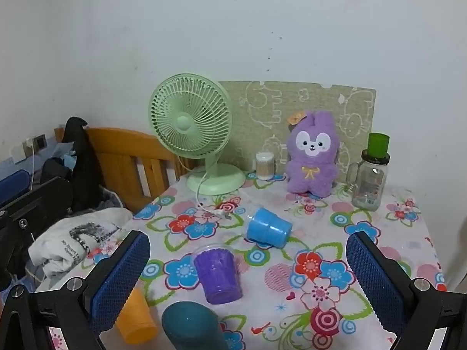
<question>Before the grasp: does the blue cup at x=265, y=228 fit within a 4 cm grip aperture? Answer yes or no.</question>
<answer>no</answer>
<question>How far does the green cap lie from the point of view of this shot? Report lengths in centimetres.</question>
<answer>47.3 cm</answer>
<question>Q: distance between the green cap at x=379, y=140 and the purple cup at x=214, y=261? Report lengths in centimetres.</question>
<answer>42.2 cm</answer>
